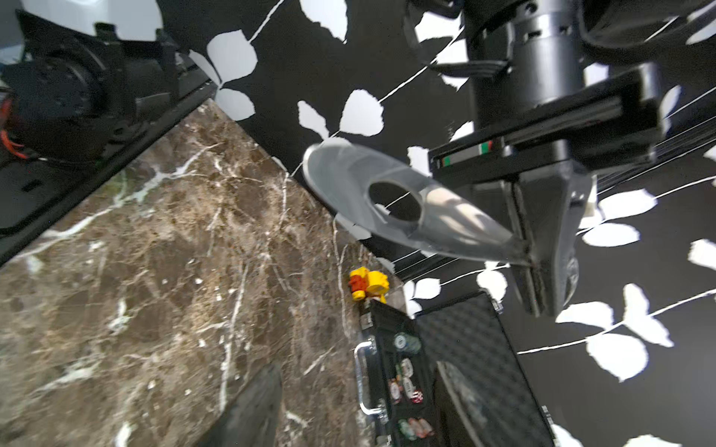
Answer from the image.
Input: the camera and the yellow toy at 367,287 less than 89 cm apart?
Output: yes
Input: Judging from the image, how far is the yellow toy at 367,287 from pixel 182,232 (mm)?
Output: 362 mm
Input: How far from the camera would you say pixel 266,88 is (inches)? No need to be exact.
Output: 20 in
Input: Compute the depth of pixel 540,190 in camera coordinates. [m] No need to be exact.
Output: 0.12 m
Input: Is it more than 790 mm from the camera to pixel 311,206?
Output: no
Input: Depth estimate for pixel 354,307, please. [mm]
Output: 553 mm
